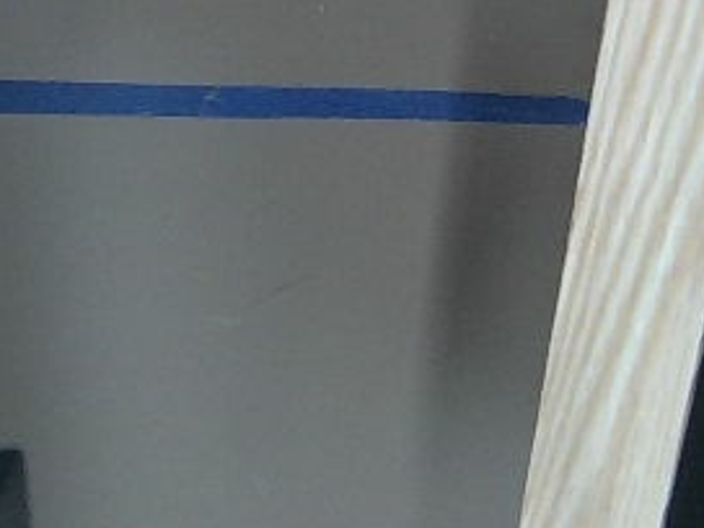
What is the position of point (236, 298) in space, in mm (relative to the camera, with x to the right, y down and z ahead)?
(-40, 12, 417)

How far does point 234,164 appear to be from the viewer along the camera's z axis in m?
0.40

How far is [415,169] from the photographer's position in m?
0.43

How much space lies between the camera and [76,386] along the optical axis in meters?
0.41

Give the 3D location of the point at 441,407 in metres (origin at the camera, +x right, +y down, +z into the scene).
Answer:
(0.034, 0.054, 0.462)

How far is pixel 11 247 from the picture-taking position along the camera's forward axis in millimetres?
380

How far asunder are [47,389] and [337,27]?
0.510 ft

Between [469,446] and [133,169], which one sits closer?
[133,169]

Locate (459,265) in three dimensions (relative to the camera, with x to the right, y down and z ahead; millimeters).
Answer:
(39, 0, 445)

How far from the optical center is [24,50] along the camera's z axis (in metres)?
0.36

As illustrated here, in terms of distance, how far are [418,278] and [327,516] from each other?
0.10 metres

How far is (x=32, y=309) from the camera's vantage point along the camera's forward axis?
15.33 inches

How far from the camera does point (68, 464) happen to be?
0.41m

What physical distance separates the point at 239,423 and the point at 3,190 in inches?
4.81

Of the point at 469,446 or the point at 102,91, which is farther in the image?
the point at 469,446

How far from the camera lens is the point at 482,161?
0.43 metres

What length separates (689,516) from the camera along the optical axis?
0.14 m

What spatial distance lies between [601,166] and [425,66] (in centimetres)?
18.9

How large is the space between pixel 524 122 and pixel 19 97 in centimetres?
18.0

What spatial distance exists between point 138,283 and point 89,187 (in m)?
0.04
